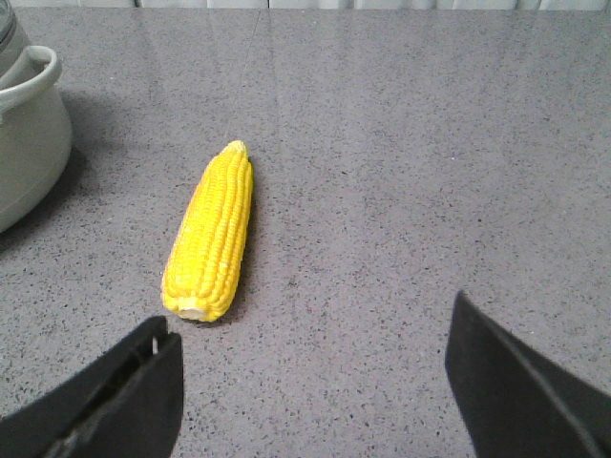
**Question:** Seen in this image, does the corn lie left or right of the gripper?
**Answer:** Left.

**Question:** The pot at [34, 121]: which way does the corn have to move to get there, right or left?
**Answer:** Left.

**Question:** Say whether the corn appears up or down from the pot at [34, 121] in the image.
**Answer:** Down.

